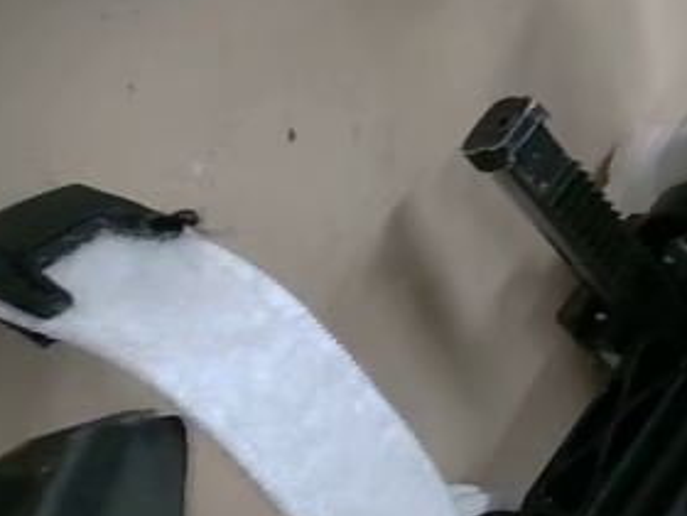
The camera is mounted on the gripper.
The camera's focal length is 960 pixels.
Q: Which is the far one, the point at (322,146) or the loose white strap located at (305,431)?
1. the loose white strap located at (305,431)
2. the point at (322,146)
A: 2
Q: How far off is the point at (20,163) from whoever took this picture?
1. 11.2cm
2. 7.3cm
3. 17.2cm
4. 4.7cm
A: 1
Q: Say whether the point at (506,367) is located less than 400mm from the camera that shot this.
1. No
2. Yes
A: 2
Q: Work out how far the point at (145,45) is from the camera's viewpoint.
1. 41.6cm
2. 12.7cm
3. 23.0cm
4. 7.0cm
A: 2
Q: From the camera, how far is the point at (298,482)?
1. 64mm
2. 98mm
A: 2
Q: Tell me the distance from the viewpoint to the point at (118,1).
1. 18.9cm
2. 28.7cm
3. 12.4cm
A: 3
